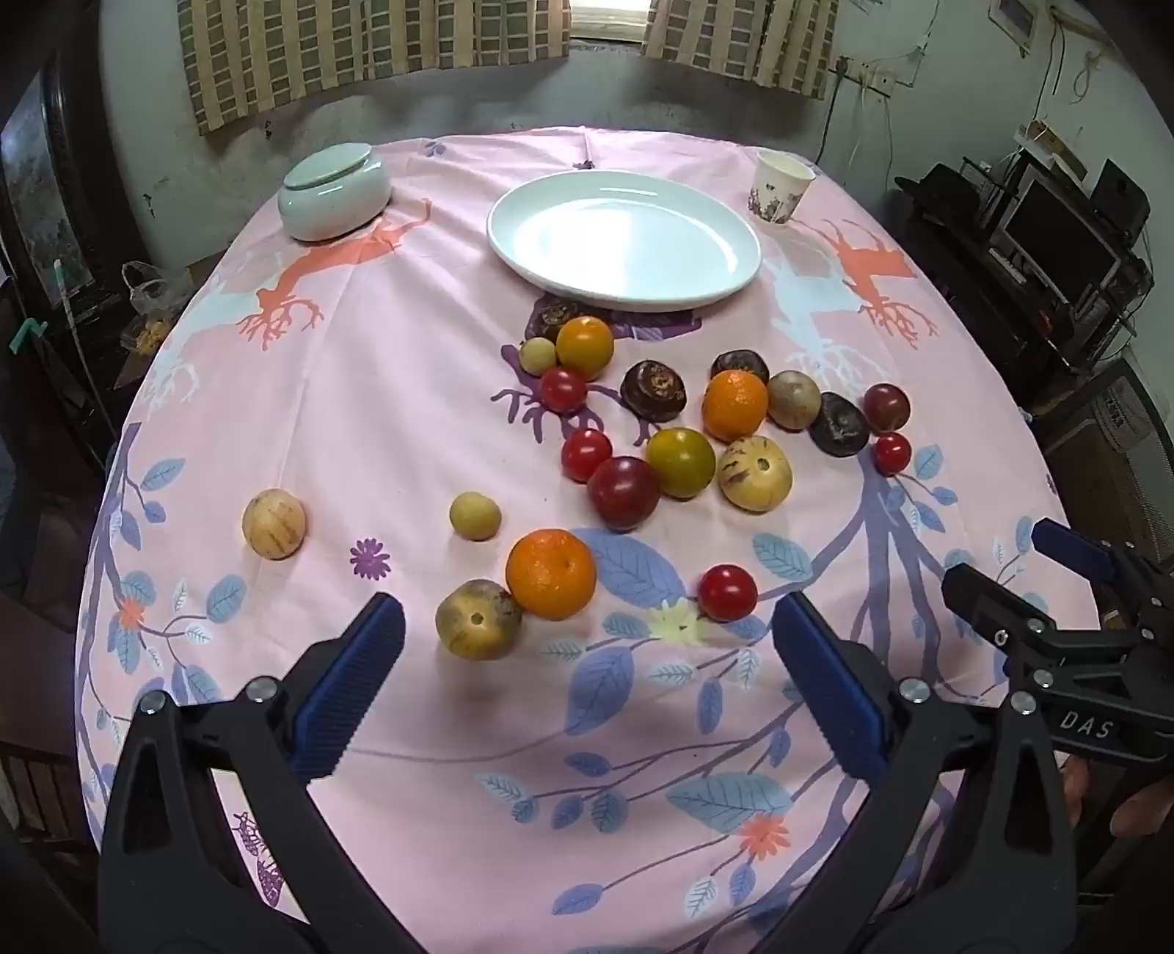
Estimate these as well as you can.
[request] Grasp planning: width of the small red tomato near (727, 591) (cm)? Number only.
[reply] 3.2
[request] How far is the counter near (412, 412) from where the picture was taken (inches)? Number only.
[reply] 11.5
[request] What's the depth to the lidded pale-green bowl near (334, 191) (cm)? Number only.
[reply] 36.0
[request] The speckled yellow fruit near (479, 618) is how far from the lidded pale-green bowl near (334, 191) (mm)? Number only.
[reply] 453
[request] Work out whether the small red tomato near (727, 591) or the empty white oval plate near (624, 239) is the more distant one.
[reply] empty white oval plate
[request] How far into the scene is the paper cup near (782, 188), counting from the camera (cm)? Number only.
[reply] 40.3
